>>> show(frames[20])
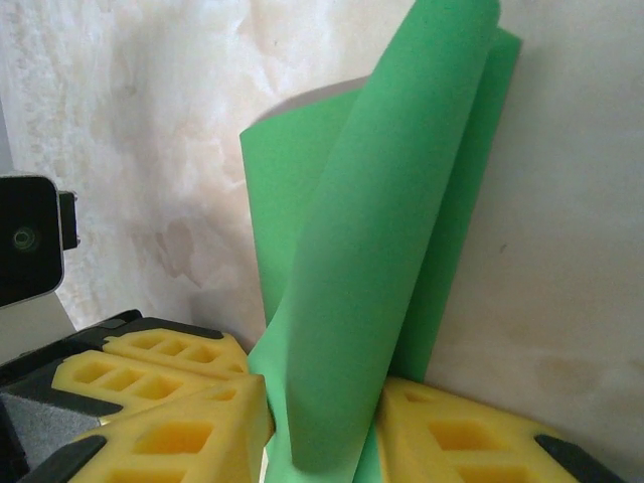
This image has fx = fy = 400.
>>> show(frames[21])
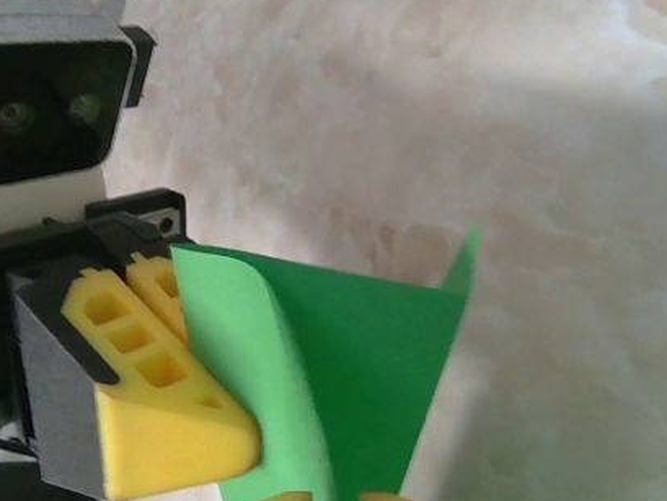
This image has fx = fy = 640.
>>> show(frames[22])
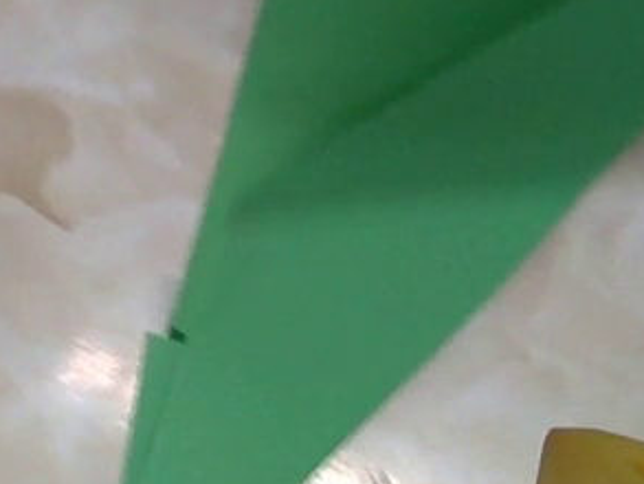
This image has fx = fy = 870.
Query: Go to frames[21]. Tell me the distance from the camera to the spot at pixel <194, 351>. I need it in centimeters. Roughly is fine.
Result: 16 centimeters.
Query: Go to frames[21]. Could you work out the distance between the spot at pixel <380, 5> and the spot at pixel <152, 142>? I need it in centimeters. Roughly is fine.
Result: 27 centimeters.
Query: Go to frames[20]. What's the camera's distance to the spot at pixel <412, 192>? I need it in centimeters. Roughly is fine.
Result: 6 centimeters.
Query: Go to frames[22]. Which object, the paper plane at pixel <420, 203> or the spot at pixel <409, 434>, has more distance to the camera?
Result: The spot at pixel <409, 434>.
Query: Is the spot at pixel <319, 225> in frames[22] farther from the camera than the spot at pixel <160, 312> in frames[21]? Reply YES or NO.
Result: NO.
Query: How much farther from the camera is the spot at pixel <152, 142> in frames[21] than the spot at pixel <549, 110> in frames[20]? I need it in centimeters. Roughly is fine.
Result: 43 centimeters.
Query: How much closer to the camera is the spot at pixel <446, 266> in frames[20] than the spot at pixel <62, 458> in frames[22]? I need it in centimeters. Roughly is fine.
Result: 11 centimeters.
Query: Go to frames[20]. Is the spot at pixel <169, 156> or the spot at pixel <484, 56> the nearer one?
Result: The spot at pixel <484, 56>.
